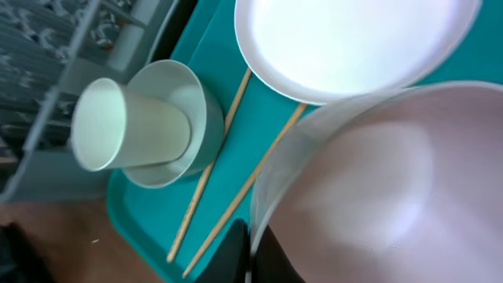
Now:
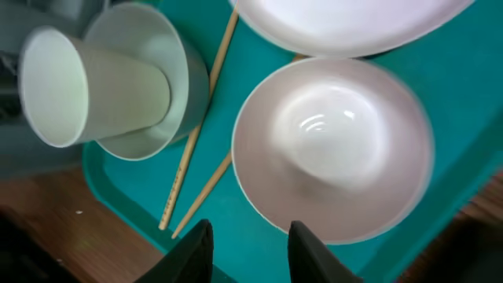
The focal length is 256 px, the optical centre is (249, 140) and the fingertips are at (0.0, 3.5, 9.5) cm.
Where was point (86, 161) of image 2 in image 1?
[110, 191]
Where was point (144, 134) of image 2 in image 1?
[163, 168]
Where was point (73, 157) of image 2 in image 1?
[98, 187]
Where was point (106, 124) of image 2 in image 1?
[135, 153]
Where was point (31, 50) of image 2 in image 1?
[88, 93]
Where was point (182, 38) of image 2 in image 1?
[204, 88]
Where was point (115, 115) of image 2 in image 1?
[143, 146]
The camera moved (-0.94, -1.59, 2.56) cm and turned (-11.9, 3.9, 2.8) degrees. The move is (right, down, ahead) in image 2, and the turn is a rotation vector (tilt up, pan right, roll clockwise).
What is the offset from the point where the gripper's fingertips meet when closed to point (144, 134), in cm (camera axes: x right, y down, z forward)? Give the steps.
In image 1: (163, 168)
Lens distortion: small
With the camera's turn undone = (163, 168) rotated by (11.9, -3.9, -2.8) degrees = (144, 119)
Parallax in y = 119 − 134 = -15 px
Pixels from centre = 119 − 140 = -21 px
Depth = (focal length × move down − pixels from centre × move ahead) ÷ parallax = (256 × (-1.59) − (-21) × 2.56) ÷ (-15) = (-407.04 − (-53.76)) ÷ (-15) = -353.28 ÷ (-15) = 23.6 cm
Right of the camera = (x − centre x) × depth ÷ focal length = (144 − 249) × 23.6 ÷ 256 = -9.7 cm
Down from the camera = (y − centre y) × depth ÷ focal length = (134 − 140) × 23.6 ÷ 256 = -0.6 cm
From the fingertips = (right, down, depth) − fingertips = (-9.7, -0.6, 23.6) − (0.0, 3.5, 9.5) = (-9.7, -4.1, 14.1) cm
Between the fingers? no
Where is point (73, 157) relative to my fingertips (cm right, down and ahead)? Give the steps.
In image 1: (98, 187)
Lens distortion: small
With the camera's turn undone = (98, 187) rotated by (11.9, -3.9, -2.8) degrees = (78, 142)
Parallax in y = 142 − 157 = -15 px
Pixels from centre = 142 − 140 = 2 px
Depth = (focal length × move down − pixels from centre × move ahead) ÷ parallax = (256 × (-1.59) − 2 × 2.56) ÷ (-15) = (-407.04 − 5.12) ÷ (-15) = -412.16 ÷ (-15) = 27.5 cm
Right of the camera ≈ -19.1 cm
Down from the camera ≈ 1.9 cm
From the fingertips = (right, down, depth) − fingertips = (-19.1, 1.9, 27.5) − (0.0, 3.5, 9.5) = (-19.1, -1.6, 18.0) cm
Between the fingers? no
